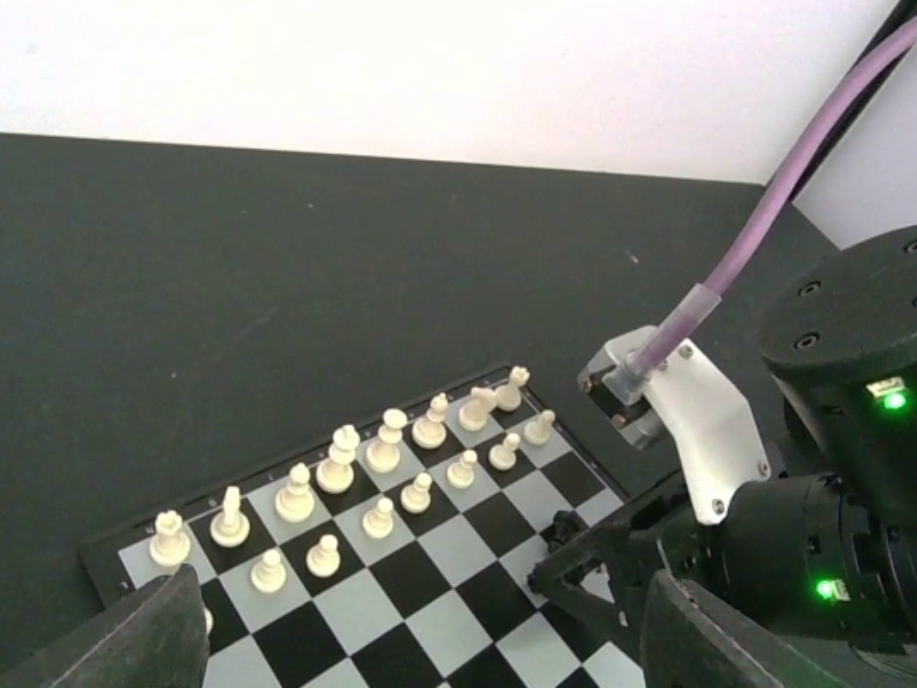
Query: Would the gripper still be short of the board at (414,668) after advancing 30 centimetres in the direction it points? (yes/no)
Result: No.
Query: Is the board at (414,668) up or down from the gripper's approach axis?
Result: Down.
